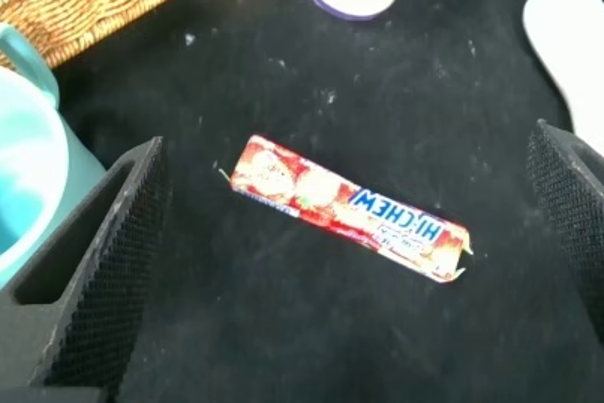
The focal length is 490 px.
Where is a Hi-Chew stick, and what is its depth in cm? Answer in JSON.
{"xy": [349, 207], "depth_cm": 24.8}
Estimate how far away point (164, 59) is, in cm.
28.0
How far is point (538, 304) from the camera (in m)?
0.26
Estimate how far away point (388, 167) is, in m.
0.28
